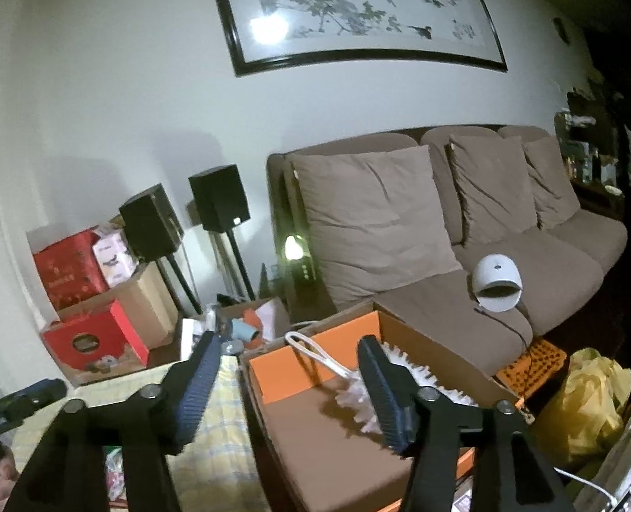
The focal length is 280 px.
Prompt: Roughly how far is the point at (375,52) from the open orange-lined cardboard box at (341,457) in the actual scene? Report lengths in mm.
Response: Approx. 1448mm

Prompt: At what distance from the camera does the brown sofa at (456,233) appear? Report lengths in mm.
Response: Approx. 1094mm

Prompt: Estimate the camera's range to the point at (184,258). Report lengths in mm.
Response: Approx. 1141mm

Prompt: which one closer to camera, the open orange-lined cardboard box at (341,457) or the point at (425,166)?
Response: The open orange-lined cardboard box at (341,457)

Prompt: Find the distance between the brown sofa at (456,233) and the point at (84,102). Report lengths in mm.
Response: Approx. 1716mm

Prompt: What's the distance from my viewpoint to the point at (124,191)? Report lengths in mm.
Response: Approx. 980mm

